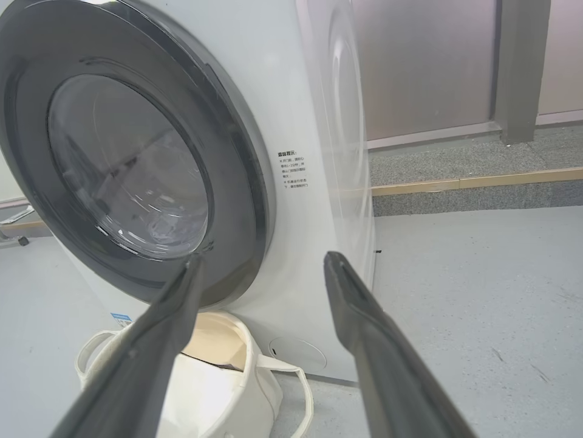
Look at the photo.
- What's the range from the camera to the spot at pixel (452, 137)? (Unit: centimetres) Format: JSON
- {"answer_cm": 123.1}
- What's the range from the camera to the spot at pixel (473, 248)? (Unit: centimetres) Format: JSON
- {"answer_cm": 90.8}
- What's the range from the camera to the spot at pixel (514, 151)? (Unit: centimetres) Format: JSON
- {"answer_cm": 109.6}
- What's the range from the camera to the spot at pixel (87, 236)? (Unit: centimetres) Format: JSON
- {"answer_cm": 52.5}
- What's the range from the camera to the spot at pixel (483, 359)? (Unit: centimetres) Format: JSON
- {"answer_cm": 61.8}
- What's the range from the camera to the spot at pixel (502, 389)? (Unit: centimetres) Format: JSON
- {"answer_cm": 56.2}
